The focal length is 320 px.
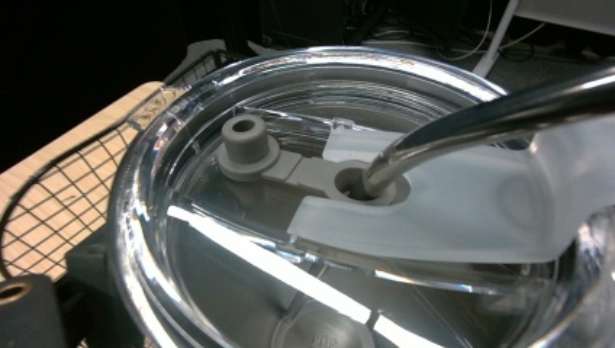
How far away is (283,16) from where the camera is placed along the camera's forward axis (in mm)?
1446

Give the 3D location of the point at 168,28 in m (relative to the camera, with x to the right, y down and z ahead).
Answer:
(-0.592, -0.633, 1.349)

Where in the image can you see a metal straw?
(492, 113)

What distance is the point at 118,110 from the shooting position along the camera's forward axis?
465 millimetres

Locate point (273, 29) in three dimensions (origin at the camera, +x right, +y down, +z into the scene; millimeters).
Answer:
(-157, -697, 1505)

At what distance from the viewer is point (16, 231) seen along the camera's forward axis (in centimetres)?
33.1

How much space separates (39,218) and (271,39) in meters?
1.401

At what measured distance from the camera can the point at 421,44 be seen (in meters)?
1.686

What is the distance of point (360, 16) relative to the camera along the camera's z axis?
5.385ft

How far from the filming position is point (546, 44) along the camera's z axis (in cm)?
178.1

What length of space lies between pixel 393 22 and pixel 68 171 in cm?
181.0

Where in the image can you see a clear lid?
(218, 239)

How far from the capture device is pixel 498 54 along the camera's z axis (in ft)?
5.670

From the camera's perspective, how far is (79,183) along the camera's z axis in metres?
0.376

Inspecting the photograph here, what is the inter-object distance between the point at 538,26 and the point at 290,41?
1.357 m

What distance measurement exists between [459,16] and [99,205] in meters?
1.747
